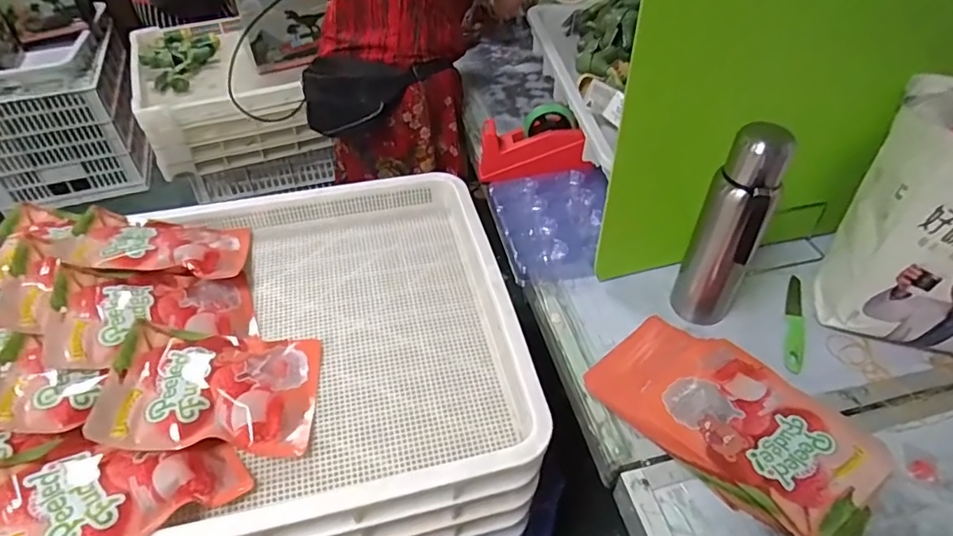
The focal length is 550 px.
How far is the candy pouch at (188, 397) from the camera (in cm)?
61.4
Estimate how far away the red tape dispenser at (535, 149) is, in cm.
98.9
